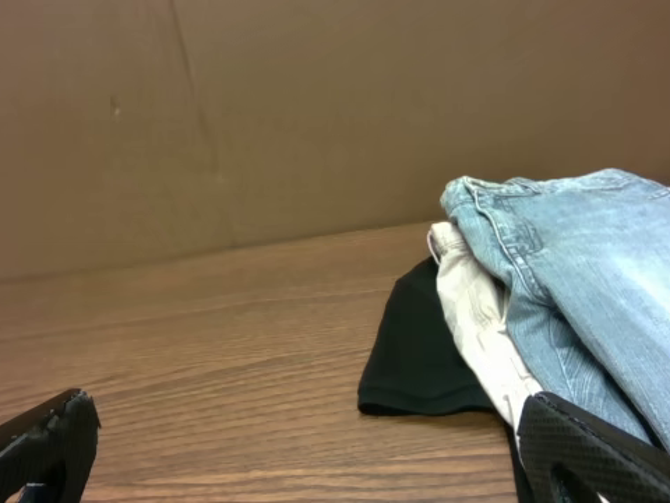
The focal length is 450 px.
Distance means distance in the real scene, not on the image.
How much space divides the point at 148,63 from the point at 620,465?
22.58 inches

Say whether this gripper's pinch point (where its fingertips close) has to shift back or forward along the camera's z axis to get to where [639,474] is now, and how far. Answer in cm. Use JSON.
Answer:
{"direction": "back", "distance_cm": 2.9}

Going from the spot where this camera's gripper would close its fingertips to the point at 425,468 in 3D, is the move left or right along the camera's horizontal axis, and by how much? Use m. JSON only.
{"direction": "right", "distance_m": 0.063}

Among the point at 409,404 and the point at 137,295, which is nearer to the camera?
the point at 409,404

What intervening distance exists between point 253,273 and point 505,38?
413mm

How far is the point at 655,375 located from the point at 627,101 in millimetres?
459

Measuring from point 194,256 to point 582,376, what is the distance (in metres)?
0.509

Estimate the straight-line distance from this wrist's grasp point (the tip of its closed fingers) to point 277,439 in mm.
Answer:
257

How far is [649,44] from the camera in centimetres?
56.1

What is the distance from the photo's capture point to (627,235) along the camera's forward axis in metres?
0.379

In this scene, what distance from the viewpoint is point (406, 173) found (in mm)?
615

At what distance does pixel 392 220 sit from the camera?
64.8 cm

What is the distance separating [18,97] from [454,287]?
0.550m

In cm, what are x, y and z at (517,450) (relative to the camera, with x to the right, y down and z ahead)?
(11.3, 12.4, 28.9)

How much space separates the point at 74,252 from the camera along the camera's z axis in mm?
637

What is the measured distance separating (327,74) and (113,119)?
0.269 m

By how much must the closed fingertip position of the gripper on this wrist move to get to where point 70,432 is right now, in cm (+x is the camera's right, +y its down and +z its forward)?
(-4.4, 0.0, -1.2)

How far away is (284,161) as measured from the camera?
1.936ft

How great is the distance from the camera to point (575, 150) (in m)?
0.620

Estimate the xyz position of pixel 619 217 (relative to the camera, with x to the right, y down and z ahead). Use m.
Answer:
(0.243, -0.029, 0.402)

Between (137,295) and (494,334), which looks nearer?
(494,334)

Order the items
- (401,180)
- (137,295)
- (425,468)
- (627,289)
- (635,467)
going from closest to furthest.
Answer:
(635,467) < (425,468) < (627,289) < (137,295) < (401,180)

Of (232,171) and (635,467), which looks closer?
(635,467)

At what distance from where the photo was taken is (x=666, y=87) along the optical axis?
0.590m

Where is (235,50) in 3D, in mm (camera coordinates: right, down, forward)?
(-116, -232, 516)

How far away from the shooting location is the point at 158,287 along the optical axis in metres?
0.571

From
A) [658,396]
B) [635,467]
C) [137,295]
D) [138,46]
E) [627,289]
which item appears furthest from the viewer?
[137,295]
